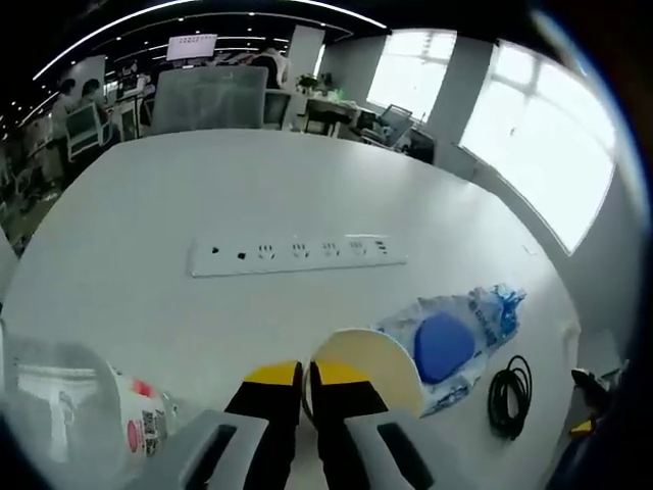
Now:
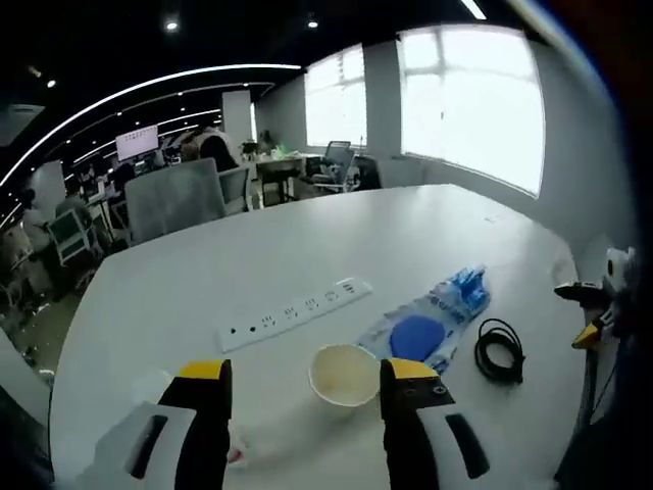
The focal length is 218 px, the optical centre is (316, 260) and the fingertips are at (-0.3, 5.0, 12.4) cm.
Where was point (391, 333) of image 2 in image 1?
[419, 326]
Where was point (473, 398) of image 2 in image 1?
[470, 439]
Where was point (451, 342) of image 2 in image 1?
[477, 365]
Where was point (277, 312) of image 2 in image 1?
[281, 244]
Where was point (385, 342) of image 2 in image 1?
[411, 336]
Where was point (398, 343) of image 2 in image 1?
[425, 344]
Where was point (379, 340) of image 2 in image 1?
[405, 331]
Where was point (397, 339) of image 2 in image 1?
[425, 338]
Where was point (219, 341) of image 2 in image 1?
[193, 258]
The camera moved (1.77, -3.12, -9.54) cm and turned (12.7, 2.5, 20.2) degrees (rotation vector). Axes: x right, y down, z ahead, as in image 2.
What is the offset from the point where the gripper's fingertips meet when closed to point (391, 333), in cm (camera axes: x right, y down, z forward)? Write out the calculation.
In image 1: (419, 326)
Lens distortion: too large to triangulate
Depth by eye ≈ 30.2 cm
Right of the camera ≈ 11.3 cm
Down from the camera ≈ 11.0 cm
From the fingertips = (right, down, depth) - fingertips = (11.3, 11.0, 30.2) - (-0.3, 5.0, 12.4) = (11.6, 6.0, 17.8) cm
Between the fingers? no
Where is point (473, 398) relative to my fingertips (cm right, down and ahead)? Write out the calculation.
In image 1: (470, 439)
Lens distortion: too large to triangulate
Depth by eye ≈ 19.2 cm
Right of the camera ≈ 21.5 cm
Down from the camera ≈ 18.9 cm
From the fingertips = (right, down, depth) - fingertips = (21.5, 18.9, 19.2) - (-0.3, 5.0, 12.4) = (21.8, 13.9, 6.8) cm
Between the fingers? no
